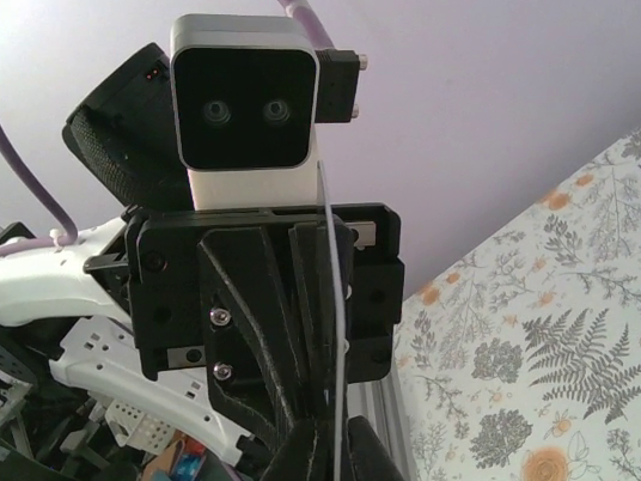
How far away from the viewer does point x=5, y=65 sit?
63.8 centimetres.

Does the camera see point x=379, y=87 at a greater distance than point x=221, y=110?
Yep.

Find the distance between point x=65, y=29 and the camera.
61.8 centimetres.

